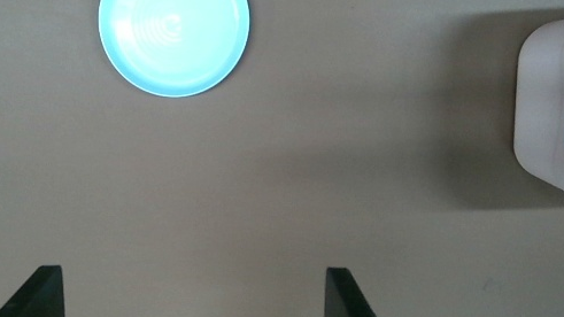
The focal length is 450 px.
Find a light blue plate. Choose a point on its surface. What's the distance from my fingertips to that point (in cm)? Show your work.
Where the fingertips would meet: pixel (193, 292), depth ≈ 16.4 cm
Light blue plate: pixel (175, 17), depth ≈ 55.5 cm
Forward = object depth - fingertip depth = 55.5 - 16.4 = 39.1 cm
Right of the fingertips ≈ -4.8 cm
Down from the fingertips ≈ -19.5 cm
Straight-line distance = √(forward² + right² + down²) = √(39.1² + (-4.8)² + (-19.5)²) = 44.0 cm
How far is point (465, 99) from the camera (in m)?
0.568
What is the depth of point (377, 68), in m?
0.564
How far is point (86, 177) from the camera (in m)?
0.595
